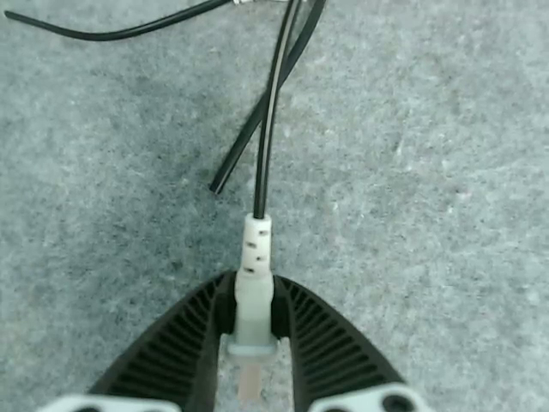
As the crow flies, the point at 528,181 to the white plug at 255,250 is 130 mm.
As the crow flies, the point at 137,168 to the point at 123,191 is 12 mm.
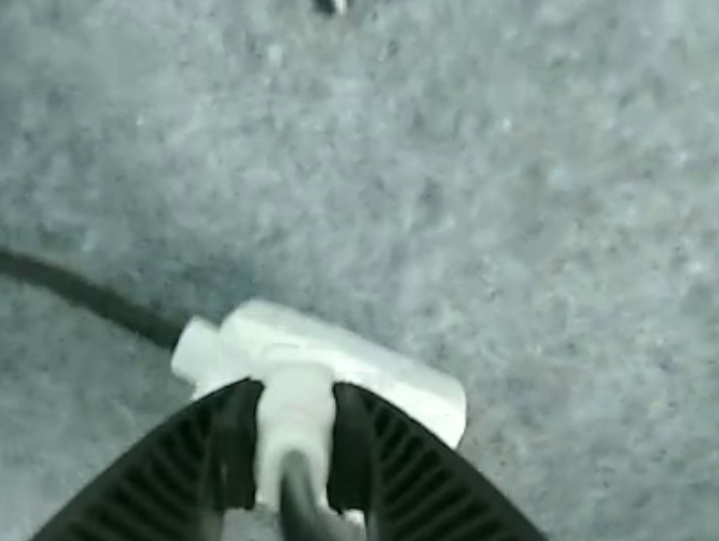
As the crow flies, the white outlet socket at 380,372 to the point at 718,227 is 64 mm.
As the crow flies, the point at 354,233 to the white two-prong plug at 293,436 is 49 mm.
